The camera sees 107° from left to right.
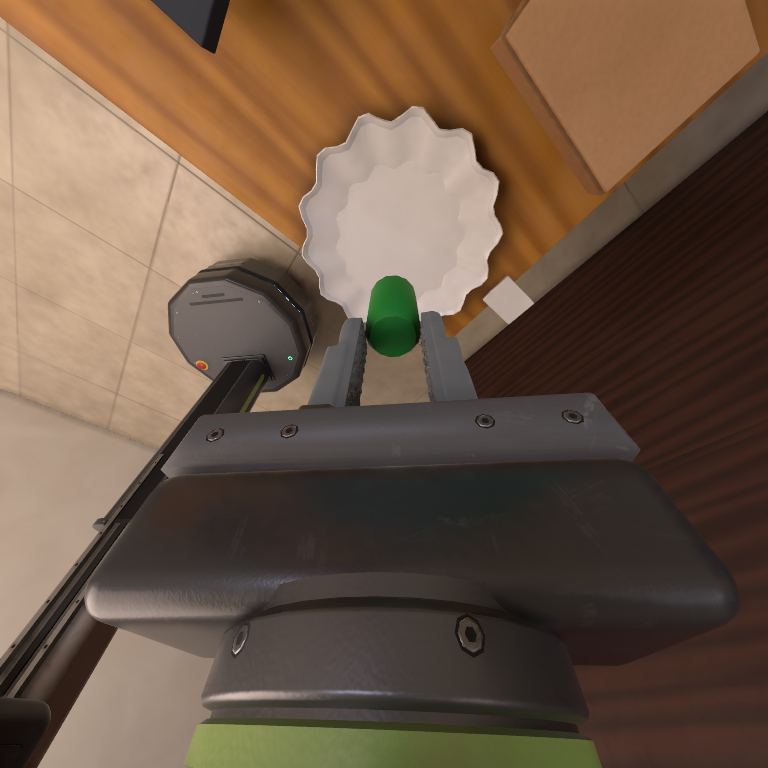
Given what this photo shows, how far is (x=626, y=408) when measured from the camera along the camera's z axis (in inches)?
29.01

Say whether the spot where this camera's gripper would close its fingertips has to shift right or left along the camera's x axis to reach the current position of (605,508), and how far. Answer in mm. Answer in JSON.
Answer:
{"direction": "right", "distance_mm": 35}

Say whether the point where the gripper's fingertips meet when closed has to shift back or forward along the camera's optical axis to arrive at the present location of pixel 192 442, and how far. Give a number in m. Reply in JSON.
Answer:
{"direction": "back", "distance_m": 0.085}

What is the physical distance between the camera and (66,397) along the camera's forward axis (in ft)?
5.468

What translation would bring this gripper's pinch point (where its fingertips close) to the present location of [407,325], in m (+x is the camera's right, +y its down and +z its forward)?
(0.008, -0.001, -0.010)

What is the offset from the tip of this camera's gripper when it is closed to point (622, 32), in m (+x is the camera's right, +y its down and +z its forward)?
(0.191, -0.258, 0.072)

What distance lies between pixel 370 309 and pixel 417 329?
0.103 ft

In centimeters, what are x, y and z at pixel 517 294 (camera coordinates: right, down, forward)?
(21.3, -14.3, 45.3)

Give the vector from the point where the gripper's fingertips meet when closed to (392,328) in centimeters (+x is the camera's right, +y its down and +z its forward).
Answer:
(0.0, 0.0, -0.9)

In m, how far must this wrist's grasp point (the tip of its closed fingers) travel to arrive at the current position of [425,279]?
0.319

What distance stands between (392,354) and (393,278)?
56 millimetres

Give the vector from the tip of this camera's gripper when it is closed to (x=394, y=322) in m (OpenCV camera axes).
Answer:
(0.001, -0.002, -0.011)

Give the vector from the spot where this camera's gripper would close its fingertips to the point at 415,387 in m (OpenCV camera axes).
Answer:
(0.167, 0.049, 1.387)

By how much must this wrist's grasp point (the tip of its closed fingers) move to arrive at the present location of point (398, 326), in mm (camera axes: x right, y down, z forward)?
(3, 0, -10)

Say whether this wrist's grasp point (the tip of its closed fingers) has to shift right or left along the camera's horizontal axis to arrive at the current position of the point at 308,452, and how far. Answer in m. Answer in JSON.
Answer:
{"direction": "left", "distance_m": 0.023}

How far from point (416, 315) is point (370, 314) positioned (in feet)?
0.084

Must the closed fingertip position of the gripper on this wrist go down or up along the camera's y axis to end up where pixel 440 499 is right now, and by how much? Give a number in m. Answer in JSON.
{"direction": "down", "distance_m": 0.053}

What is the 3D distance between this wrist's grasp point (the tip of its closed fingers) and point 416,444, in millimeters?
104

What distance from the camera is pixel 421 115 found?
12.50 inches

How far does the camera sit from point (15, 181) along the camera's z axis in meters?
1.004
